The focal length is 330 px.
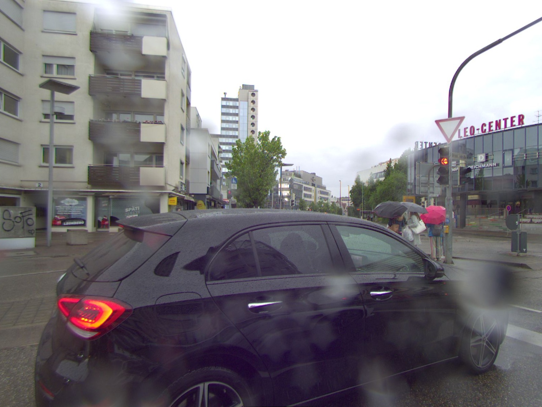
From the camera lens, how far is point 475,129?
31.0 feet

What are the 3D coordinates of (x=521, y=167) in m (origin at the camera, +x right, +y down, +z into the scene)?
(29.02, -4.05, 37.61)

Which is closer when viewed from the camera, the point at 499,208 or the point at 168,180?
the point at 168,180

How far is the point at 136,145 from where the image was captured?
23800 millimetres

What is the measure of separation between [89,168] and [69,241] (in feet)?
31.2

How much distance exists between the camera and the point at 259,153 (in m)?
30.5

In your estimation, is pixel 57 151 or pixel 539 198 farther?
pixel 539 198

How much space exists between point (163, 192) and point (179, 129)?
680 cm

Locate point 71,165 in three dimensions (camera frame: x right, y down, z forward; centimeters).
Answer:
(-1277, -237, 2191)

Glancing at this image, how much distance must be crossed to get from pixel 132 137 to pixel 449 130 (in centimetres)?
1894

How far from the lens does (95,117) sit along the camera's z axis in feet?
71.9

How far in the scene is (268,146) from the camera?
30829 mm

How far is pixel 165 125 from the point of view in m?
22.6

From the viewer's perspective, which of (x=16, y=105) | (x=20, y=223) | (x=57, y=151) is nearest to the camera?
(x=20, y=223)

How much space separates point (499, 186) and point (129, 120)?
41924 mm

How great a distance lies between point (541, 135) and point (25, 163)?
158 feet

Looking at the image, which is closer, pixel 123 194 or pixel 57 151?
pixel 123 194

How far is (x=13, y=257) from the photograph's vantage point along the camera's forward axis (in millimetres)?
12518

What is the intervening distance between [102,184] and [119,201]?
5.09ft

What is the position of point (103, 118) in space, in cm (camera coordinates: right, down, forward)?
(-1069, -520, 2181)

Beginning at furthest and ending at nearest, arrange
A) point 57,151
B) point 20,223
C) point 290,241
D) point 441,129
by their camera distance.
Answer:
point 57,151 → point 20,223 → point 441,129 → point 290,241

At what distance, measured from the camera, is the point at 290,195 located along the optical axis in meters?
29.9

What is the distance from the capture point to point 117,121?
21.9m
